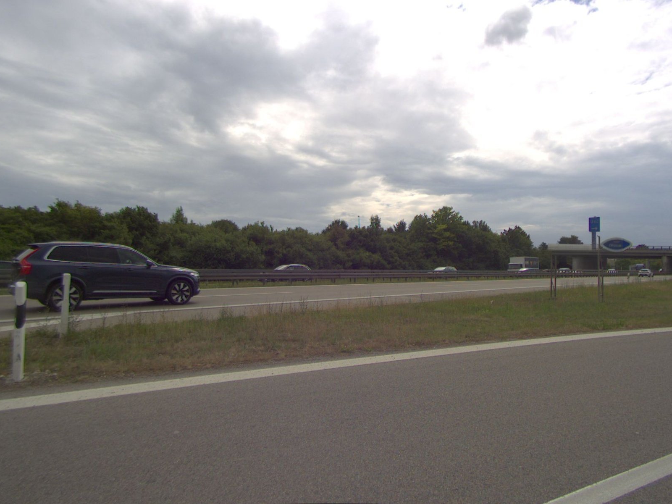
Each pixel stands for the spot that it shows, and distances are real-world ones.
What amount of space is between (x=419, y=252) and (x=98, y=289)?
195 feet

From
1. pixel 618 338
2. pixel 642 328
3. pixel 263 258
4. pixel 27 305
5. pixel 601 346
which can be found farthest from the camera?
pixel 263 258

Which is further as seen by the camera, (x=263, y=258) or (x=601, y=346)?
(x=263, y=258)

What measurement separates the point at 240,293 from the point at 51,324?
7904 mm

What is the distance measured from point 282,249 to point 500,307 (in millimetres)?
38667

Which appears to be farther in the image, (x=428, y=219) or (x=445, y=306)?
(x=428, y=219)

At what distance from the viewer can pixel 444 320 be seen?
9.85m

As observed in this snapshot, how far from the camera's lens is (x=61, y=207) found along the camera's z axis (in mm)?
36918

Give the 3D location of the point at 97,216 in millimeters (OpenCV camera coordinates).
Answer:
(-22901, -3245, 39706)

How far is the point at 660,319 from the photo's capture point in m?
9.94

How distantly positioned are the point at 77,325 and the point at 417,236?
67531mm

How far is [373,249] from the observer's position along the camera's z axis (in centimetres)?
6352

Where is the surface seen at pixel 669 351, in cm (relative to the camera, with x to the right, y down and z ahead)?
(540, 155, 668)

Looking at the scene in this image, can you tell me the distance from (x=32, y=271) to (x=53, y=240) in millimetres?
28366

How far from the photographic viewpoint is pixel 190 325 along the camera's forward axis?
794 centimetres

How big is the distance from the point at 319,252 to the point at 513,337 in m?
46.3

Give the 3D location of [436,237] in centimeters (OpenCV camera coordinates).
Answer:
(1782, -252, 7353)

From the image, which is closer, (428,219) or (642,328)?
(642,328)

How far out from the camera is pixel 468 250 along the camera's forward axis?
78840mm

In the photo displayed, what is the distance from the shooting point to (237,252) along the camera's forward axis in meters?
43.9

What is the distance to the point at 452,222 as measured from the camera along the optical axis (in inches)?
2975

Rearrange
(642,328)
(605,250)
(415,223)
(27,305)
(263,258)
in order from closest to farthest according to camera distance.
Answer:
(642,328)
(27,305)
(605,250)
(263,258)
(415,223)

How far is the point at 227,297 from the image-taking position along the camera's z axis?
1420 centimetres
